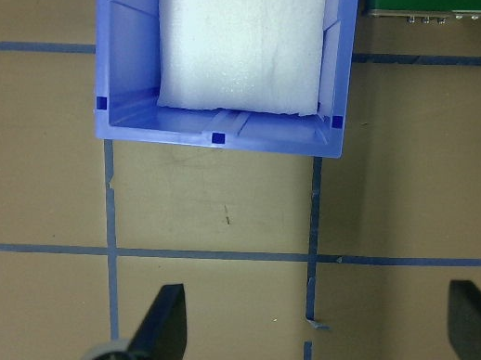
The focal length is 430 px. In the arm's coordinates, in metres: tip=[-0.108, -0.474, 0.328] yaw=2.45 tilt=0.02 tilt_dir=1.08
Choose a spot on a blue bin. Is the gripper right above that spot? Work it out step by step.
Blue bin: at (127, 113)
Where the gripper would land: (291, 148)
Gap right in the picture ≈ -0.148 m
Gap up in the picture ≈ 0.053 m
Picture right, in the arm's axes = (cos(yaw), sin(yaw)) = (cos(2.45), sin(2.45)) = (-0.770, 0.638)
Picture up, in the arm's axes = (-sin(yaw), cos(yaw)) = (-0.638, -0.770)
Move = gap right × picture right + gap up × picture up = -0.148 × (-0.770, 0.638) + 0.053 × (-0.638, -0.770) = (0.080, -0.135) m
New position = tip + move = (-0.108, -0.474) + (0.080, -0.135) = (-0.028, -0.609) m
Length of the move = √(0.080² + (-0.135)²) = 0.157 m
Lined up (within 0.02 m)? 0.157 ≥ 0.02, so no
